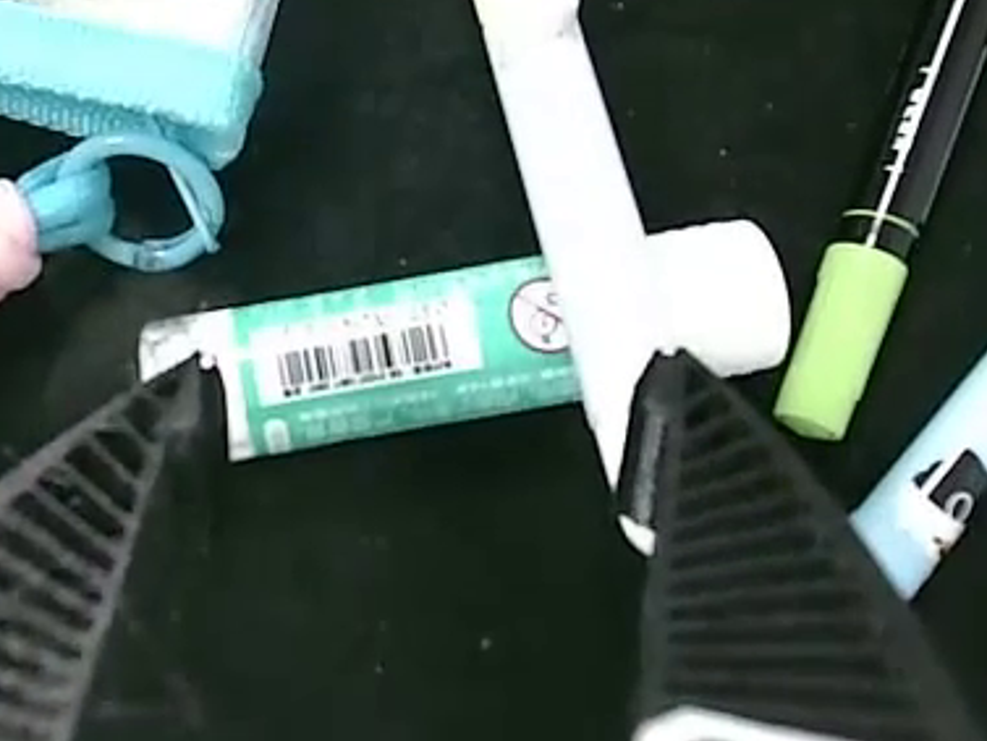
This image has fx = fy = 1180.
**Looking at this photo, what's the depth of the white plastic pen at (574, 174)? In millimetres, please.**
around 142 mm

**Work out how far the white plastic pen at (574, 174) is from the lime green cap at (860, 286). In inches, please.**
around 1.6 in

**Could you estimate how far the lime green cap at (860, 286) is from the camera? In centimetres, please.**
around 14.9 cm

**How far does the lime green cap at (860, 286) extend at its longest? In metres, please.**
around 0.025 m

